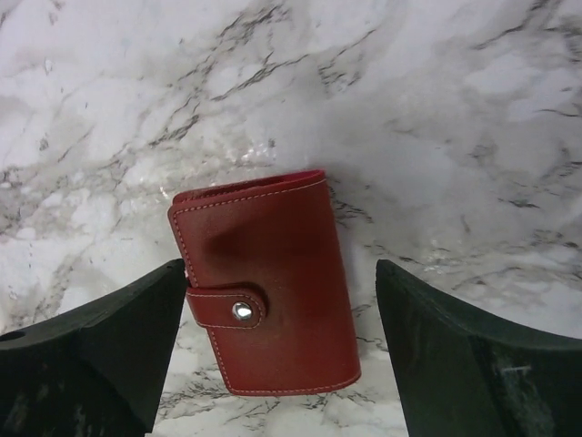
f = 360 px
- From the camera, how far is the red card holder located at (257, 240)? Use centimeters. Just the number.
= 15.8
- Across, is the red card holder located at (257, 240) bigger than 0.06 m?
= yes
